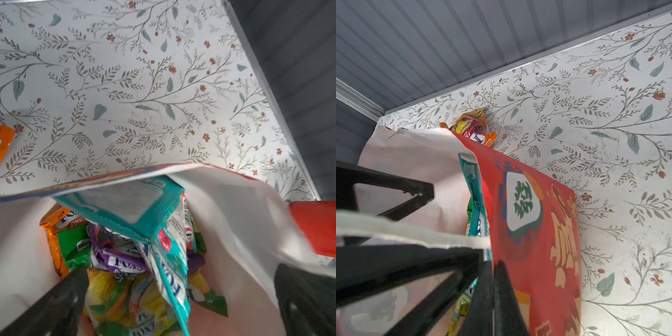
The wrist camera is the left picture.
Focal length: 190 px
**Question:** The purple packet near (115,257) right of the gripper?
1: No
2: Yes
**Answer:** 1

**Question:** How far is the yellow-green packet near (115,305) in front of your fingers, counting only the direction they point? Roughly is fine.
**Answer:** 5 cm

**Question:** how far is the hand from the orange packet near (51,227) at the finger tips
1: 9 cm
2: 15 cm
**Answer:** 2

**Question:** need to line the fingers up with the yellow-green packet near (115,305), which way, left or right?
1: left
2: right
**Answer:** 1

**Question:** how far do I still have to push forward to be even with the purple packet near (115,257)
1: 13 cm
2: 27 cm
3: 7 cm
**Answer:** 3

**Question:** Is the green packet near (70,241) right of the gripper or left of it?
1: right
2: left
**Answer:** 2

**Question:** Compute the distance along the gripper's forward axis from the finger tips to the green packet near (70,241).
1: 16 cm
2: 8 cm
3: 4 cm
4: 34 cm
**Answer:** 2

